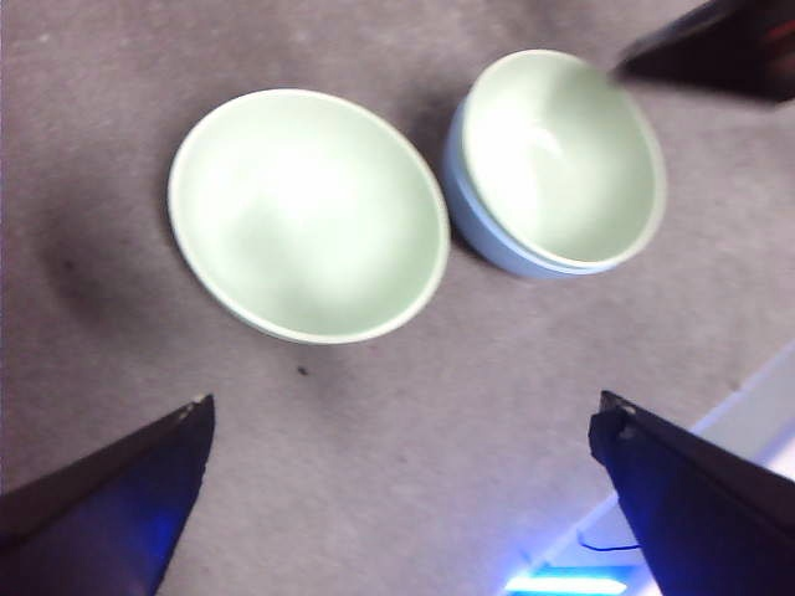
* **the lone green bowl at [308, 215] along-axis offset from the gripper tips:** 21.0 centimeters
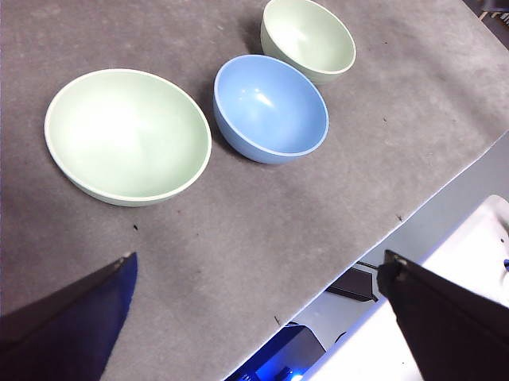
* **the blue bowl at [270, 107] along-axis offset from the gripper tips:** 34.8 centimeters
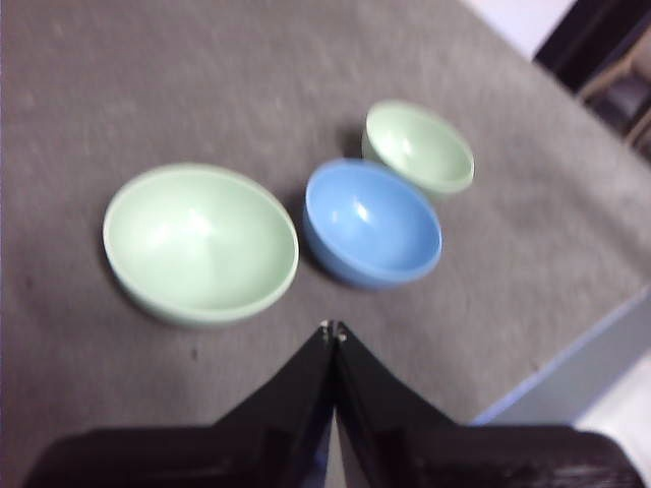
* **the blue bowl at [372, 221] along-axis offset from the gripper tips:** 34.0 centimeters
